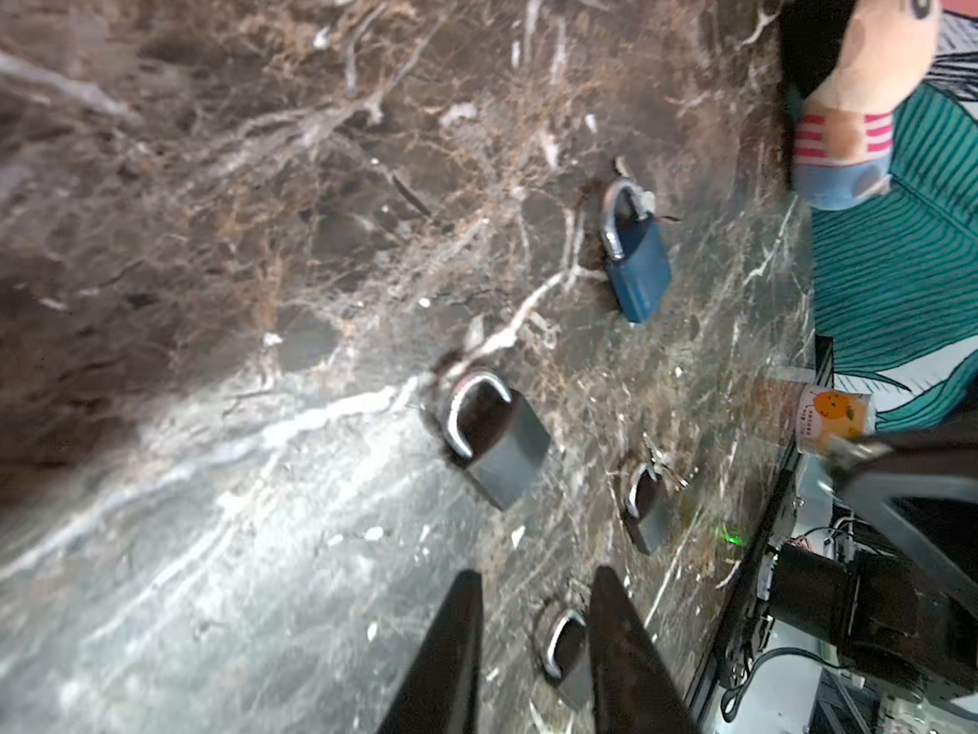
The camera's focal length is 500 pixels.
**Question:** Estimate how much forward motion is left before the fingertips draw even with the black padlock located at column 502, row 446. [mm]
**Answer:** Looks like 74mm.

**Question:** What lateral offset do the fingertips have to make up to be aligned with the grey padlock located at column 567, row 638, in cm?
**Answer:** About 1.9cm right.

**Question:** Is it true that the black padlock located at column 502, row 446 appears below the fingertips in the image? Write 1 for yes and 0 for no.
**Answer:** 0.

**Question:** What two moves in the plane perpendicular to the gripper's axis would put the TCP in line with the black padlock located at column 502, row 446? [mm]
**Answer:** Go 8mm left and 30mm down.

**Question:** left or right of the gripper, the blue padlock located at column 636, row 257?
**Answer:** Pretty sure it's right.

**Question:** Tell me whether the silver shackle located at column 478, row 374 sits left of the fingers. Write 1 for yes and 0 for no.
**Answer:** 1

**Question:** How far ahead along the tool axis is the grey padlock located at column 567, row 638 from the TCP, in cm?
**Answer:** Around 8.1cm forward.

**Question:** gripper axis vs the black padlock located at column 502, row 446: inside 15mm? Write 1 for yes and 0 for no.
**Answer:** 0

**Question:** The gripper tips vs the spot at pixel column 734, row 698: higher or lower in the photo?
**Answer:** The gripper tips are higher in the photo.

